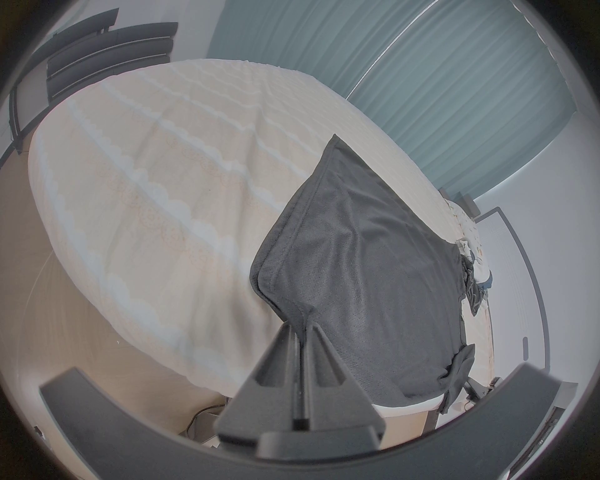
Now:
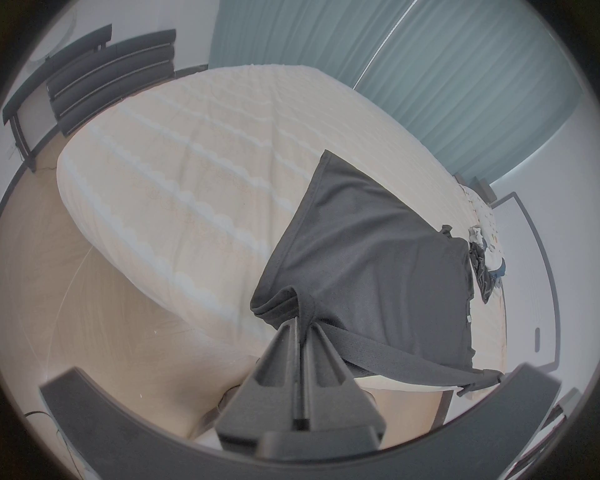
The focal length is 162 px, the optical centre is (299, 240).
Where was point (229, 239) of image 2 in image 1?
[182, 233]
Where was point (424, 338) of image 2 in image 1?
[424, 360]
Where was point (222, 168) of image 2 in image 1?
[190, 147]
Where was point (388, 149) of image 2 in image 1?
[379, 156]
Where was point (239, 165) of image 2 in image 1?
[212, 145]
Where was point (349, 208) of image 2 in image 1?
[342, 208]
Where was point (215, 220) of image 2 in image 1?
[167, 206]
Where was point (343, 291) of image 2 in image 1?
[336, 311]
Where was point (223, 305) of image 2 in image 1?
[166, 326]
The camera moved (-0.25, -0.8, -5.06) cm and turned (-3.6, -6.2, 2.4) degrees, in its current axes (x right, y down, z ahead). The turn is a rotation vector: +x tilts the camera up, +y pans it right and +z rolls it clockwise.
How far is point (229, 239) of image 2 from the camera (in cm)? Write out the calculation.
Same point in image 1: (182, 233)
Lens distortion: too large to triangulate
Depth by eye ≈ 16.8 cm
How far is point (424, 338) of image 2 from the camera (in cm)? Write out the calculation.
Same point in image 1: (424, 360)
Lens distortion: too large to triangulate
Depth by eye ≈ 21.0 cm
